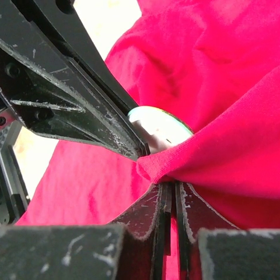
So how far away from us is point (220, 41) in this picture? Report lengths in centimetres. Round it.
24 cm
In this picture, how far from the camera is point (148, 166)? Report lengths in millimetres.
117 mm
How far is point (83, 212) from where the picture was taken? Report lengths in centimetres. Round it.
35 cm
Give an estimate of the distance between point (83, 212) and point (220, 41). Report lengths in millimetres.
271 mm
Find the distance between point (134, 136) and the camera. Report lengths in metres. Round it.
0.12 m
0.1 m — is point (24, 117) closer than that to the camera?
No
